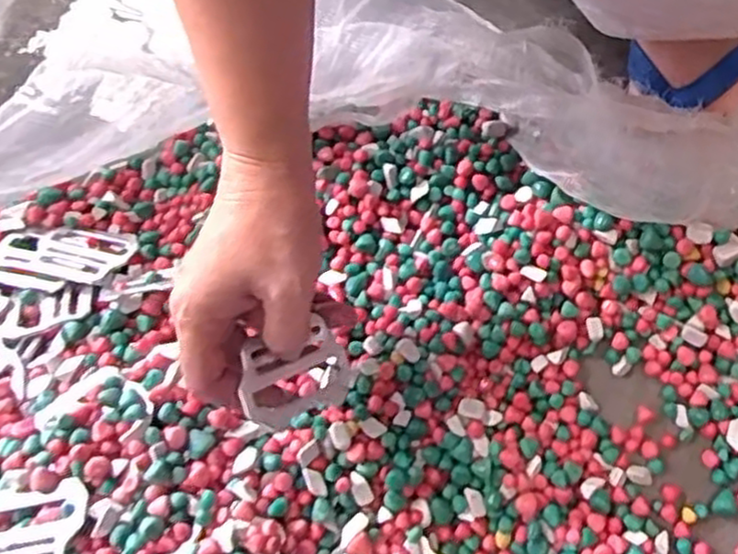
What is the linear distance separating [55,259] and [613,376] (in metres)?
0.357

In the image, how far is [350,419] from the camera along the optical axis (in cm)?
42.2

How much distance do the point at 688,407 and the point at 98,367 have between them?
343 millimetres

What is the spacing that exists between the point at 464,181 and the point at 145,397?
0.720 ft

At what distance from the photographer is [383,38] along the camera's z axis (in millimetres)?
431

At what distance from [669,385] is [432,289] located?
155 millimetres

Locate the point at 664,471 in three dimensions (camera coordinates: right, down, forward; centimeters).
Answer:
(17.0, 11.2, 40.7)

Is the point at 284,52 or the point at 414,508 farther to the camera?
the point at 414,508

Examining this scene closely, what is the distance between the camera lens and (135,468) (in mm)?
421

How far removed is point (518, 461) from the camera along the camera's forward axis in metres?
0.414

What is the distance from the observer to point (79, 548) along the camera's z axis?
0.408m

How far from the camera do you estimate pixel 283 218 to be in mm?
337

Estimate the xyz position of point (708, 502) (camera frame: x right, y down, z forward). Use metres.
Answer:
(0.193, 0.128, 0.399)

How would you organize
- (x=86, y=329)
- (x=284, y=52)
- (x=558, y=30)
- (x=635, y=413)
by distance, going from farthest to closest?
(x=86, y=329)
(x=635, y=413)
(x=558, y=30)
(x=284, y=52)

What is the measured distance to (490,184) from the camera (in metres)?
0.456

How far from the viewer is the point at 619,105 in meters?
0.374

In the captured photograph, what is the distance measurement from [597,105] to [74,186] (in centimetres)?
35.8

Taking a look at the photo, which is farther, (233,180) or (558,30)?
(558,30)

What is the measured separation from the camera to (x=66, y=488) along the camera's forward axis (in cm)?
42.5

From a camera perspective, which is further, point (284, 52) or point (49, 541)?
point (49, 541)

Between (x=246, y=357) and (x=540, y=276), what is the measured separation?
0.173 meters

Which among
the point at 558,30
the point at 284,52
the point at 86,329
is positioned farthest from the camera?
the point at 86,329

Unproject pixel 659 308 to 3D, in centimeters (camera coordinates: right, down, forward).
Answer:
(17.7, 2.0, 41.9)
